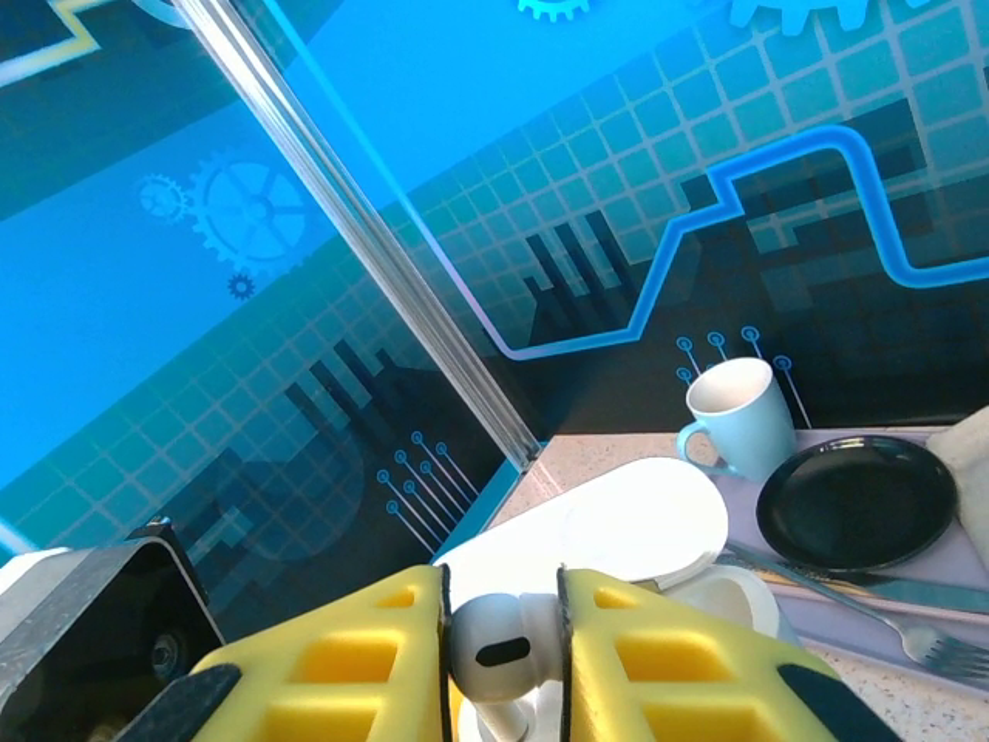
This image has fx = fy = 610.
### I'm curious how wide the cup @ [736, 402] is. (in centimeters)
About 9.8 cm

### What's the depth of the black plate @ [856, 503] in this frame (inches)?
About 19.9 in

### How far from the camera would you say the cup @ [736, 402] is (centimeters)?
About 59.8 cm

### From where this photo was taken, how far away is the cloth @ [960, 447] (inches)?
About 18.8 in

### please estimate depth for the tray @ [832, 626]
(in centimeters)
About 44.4 cm

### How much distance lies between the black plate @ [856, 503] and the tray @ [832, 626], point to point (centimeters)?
About 11.4 cm

